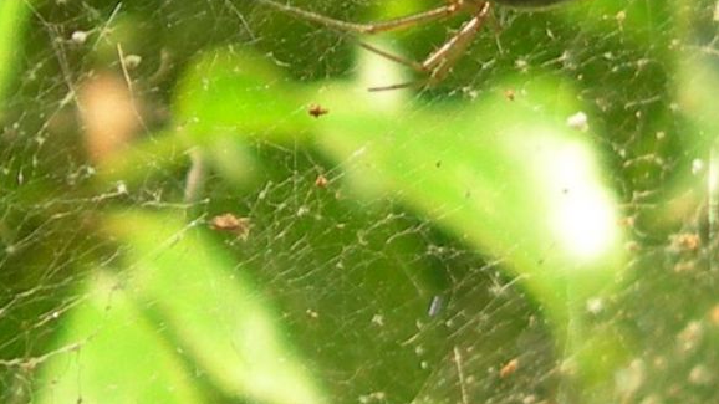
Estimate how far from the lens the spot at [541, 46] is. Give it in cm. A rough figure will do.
10 cm
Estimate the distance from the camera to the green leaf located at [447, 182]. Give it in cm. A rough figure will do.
9 cm
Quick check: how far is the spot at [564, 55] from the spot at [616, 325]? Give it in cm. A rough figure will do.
2 cm
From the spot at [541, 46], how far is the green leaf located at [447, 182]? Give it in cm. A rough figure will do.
1 cm
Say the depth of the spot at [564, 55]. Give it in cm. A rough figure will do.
10 cm
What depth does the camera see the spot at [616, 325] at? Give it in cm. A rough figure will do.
10 cm
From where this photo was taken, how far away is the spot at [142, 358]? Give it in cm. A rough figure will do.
9 cm
